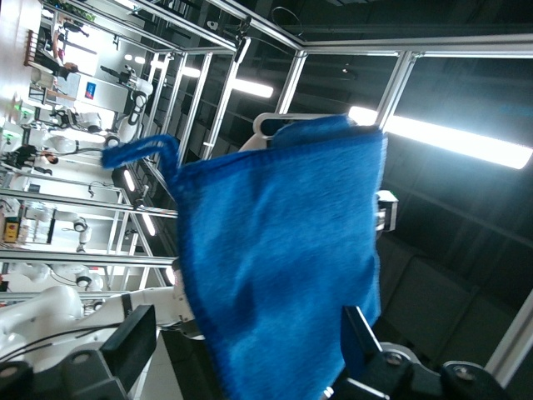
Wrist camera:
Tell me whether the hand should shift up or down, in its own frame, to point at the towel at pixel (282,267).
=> It's up.
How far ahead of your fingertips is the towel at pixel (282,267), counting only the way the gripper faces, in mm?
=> Approx. 10 mm.
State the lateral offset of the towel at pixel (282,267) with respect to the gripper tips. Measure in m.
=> 0.018 m to the right or so.
